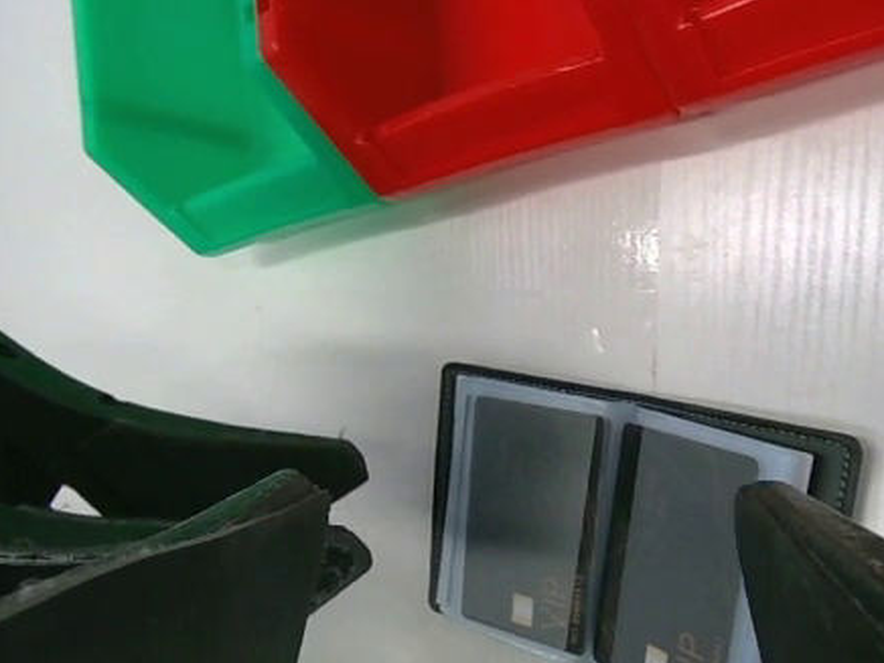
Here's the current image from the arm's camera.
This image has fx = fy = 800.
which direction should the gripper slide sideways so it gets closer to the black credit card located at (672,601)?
right
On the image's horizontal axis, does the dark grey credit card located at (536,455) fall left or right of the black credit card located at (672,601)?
left
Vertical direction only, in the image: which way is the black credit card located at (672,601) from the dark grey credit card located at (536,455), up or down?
down
